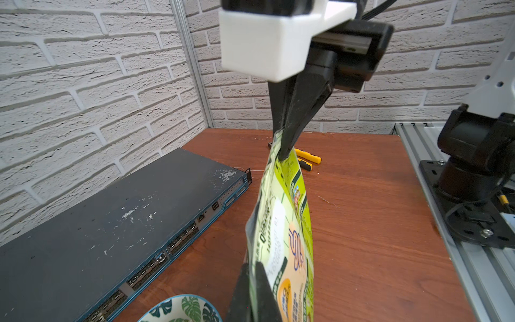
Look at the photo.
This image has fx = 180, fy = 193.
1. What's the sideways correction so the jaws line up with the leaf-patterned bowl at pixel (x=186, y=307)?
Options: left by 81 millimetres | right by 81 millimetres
left by 81 millimetres
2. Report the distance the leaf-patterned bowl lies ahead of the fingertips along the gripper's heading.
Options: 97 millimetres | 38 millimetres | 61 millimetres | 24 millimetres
61 millimetres
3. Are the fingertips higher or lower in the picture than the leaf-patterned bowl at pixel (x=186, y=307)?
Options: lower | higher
higher
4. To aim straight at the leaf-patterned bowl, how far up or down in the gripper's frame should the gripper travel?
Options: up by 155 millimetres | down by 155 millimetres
down by 155 millimetres
